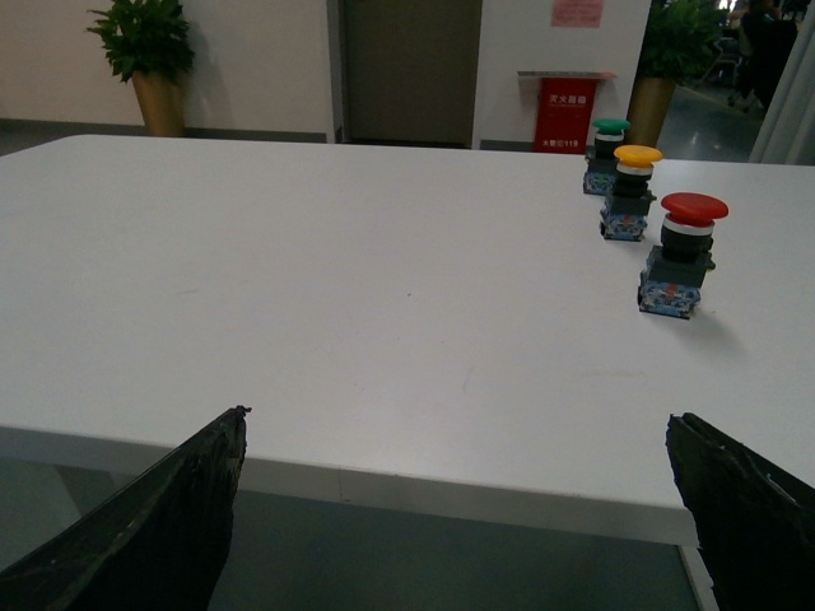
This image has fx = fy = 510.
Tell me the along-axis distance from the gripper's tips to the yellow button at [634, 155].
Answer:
The yellow button at [634, 155]: 343 mm.
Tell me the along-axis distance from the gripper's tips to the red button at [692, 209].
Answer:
The red button at [692, 209]: 205 mm.
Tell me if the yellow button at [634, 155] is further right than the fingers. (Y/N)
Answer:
Y
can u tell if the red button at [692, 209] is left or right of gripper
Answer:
I'm going with right.
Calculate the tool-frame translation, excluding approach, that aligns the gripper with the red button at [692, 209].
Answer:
The gripper should go 154 mm to the right and 24 mm down.
